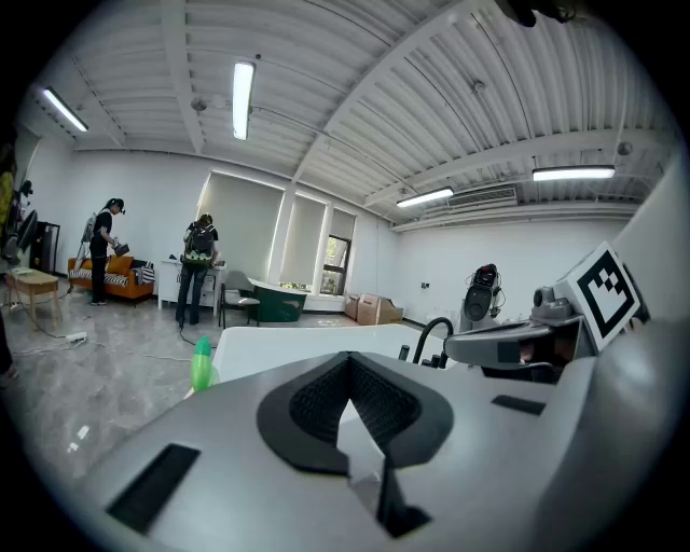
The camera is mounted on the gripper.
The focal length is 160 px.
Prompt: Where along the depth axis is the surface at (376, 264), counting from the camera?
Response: About 4.14 m

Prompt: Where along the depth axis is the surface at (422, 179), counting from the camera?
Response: About 2.25 m

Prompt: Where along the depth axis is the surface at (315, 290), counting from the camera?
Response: About 3.50 m

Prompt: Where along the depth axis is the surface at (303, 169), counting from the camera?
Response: About 2.50 m

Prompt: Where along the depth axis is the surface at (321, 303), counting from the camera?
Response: About 3.53 m

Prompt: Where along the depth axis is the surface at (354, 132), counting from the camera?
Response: About 1.70 m

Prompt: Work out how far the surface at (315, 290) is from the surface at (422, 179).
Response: About 2.93 m

